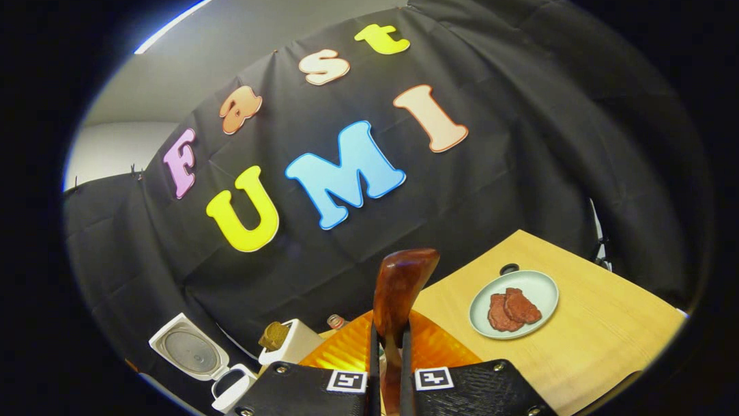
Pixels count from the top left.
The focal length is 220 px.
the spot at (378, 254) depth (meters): 0.75
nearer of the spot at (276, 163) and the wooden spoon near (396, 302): wooden spoon near (396, 302)
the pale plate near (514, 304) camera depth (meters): 0.33
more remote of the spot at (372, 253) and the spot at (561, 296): spot at (372, 253)
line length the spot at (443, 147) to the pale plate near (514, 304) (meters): 0.59
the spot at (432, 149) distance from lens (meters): 0.71
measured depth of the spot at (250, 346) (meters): 0.80
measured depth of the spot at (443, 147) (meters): 0.70
